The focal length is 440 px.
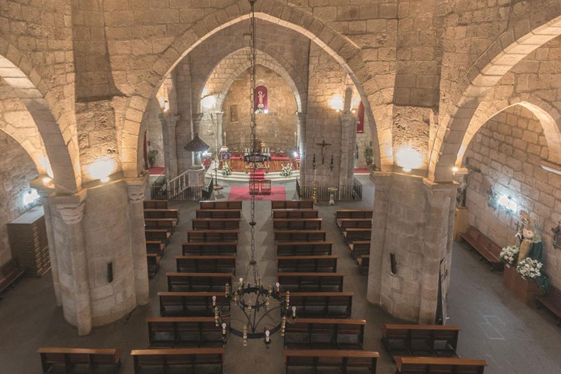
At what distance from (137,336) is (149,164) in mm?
15035

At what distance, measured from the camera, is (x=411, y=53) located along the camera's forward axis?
8.22 metres

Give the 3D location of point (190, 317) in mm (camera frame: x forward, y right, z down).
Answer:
(8514, -1753, 2537)

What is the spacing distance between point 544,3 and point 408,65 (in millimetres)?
2793

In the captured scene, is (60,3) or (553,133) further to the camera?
(553,133)

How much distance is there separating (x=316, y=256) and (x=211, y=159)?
12962mm

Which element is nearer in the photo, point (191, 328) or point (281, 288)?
point (191, 328)

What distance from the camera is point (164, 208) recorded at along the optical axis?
14.9 m

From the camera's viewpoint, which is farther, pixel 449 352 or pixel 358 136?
pixel 358 136

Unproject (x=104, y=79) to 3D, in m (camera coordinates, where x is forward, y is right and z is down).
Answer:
(8.21, -3.34, -2.05)

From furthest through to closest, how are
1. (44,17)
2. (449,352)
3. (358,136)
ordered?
(358,136) > (449,352) > (44,17)

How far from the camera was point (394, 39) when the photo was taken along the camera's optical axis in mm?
8355

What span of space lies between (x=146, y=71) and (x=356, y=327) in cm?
629

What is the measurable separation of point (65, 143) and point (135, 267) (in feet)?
11.0

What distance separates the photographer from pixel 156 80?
8.39 metres

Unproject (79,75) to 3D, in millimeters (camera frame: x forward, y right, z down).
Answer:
(7896, -3676, -2034)

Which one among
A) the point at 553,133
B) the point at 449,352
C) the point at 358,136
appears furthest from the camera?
the point at 358,136

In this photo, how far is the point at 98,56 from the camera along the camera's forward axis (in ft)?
26.6

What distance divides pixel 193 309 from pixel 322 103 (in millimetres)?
10314

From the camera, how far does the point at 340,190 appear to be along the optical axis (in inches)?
705

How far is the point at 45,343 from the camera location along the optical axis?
8583 millimetres

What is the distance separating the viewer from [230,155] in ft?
76.8

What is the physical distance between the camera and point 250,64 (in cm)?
2076
